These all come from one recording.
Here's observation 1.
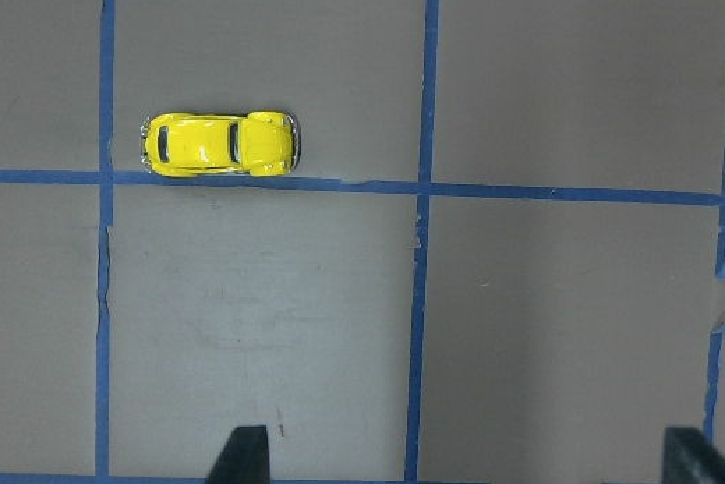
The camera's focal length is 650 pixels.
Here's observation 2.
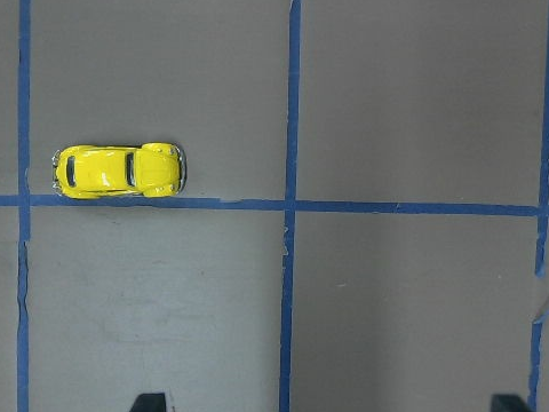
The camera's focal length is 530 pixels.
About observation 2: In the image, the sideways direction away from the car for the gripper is right.
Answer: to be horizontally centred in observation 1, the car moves right.
